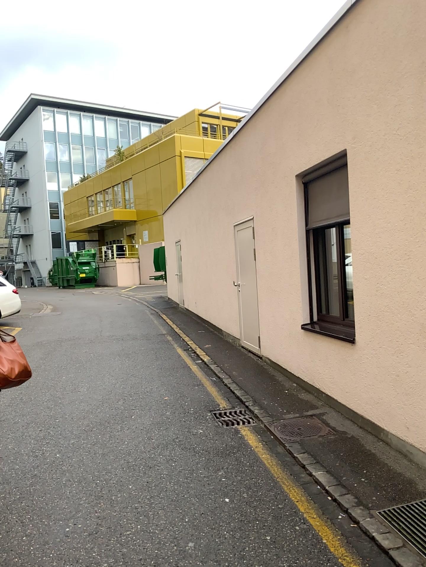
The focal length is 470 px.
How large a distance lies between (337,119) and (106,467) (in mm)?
3551

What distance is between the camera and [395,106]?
340cm

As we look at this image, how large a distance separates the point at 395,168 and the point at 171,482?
2.80 metres

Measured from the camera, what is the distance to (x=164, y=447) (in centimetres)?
403

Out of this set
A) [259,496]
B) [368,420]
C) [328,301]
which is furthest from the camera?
[328,301]

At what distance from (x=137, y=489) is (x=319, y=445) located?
1545 mm

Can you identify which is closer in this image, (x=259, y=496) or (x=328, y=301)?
(x=259, y=496)

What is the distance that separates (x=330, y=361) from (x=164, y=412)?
1.81 meters

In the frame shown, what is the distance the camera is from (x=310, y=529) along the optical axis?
2791 mm

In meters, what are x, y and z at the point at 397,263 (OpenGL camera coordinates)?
(1.38, 0.10, -3.53)

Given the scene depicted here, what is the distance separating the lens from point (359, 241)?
403 cm

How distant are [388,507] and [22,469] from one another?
265 cm

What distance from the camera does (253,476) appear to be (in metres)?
3.46

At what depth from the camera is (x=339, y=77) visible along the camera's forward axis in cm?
420

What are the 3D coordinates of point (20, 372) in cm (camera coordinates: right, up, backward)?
(-133, -66, -327)

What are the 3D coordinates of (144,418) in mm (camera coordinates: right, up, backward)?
(-688, -1435, -4781)

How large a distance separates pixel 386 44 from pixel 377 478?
3.14m

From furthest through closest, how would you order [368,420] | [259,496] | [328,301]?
[328,301], [368,420], [259,496]

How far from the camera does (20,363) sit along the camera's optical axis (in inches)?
130

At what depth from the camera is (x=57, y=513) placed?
299 centimetres

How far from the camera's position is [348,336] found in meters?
4.32

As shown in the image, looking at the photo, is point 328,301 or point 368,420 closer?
point 368,420
